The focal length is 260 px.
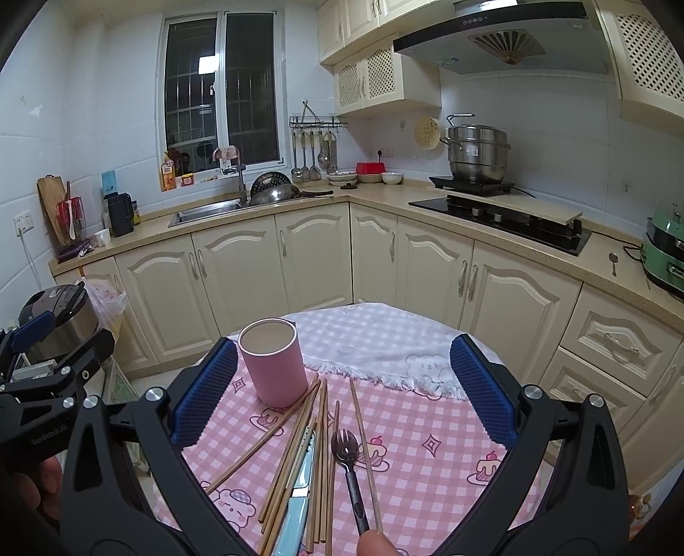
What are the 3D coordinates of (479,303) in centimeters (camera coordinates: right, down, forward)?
(47.9, 14.3, 84.7)

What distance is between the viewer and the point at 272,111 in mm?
1637

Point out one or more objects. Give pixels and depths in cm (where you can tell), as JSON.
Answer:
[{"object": "dark fork", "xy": [349, 466], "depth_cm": 24.6}, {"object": "light-blue utensil", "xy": [299, 491]}, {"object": "pink checked table", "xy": [427, 411], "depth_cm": 31.5}, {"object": "chopsticks", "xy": [299, 453], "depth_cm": 26.1}, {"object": "white cloth", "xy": [384, 347], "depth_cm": 44.6}, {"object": "cup", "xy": [274, 363], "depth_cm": 30.1}]

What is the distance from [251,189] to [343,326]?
1300mm

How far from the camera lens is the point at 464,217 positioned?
912 millimetres

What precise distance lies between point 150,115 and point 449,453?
2.012 meters

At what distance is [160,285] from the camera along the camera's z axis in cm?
106.0

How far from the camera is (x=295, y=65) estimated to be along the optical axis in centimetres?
149.7

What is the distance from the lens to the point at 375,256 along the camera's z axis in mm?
1362

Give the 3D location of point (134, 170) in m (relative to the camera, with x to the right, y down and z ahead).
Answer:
(-1.330, -0.593, 1.203)

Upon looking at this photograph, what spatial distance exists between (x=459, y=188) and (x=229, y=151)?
1259 millimetres

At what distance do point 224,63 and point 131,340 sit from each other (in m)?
1.853

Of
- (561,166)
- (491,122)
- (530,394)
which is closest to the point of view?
(530,394)

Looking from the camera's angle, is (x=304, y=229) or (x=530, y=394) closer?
(x=530, y=394)

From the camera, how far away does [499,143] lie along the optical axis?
866mm

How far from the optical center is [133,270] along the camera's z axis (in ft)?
3.151

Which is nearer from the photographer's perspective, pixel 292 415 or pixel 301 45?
pixel 292 415

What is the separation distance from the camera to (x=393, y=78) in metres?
1.181
